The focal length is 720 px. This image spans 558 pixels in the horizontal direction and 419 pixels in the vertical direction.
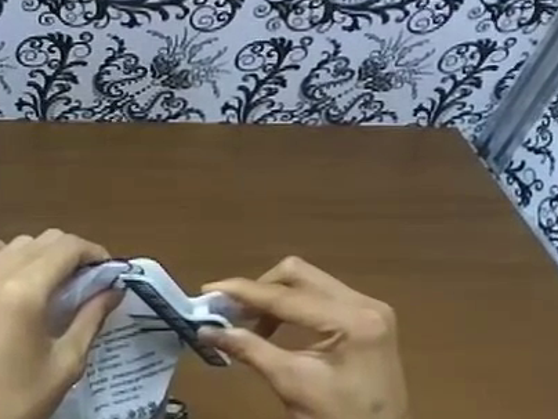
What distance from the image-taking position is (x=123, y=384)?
441mm

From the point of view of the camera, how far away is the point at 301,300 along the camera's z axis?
1.414 ft

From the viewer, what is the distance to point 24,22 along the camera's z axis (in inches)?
28.28

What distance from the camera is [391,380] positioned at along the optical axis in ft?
1.384

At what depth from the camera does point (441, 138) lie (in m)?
0.984

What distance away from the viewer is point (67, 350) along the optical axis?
37.1cm
